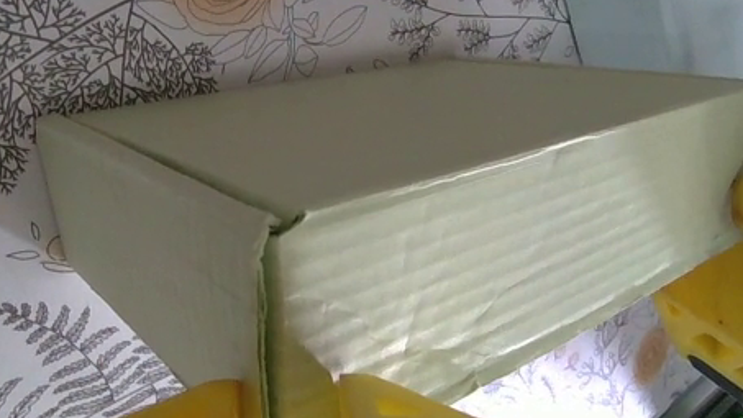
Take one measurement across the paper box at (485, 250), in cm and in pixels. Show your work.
Actual span: about 15.4 cm
Endpoints: (111, 306), (728, 215)
Span in the image = sqrt((728 - 111)^2 + (306 - 215)^2) = 624 px
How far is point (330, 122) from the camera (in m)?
0.139
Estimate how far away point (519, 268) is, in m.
0.117
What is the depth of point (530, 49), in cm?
26.4
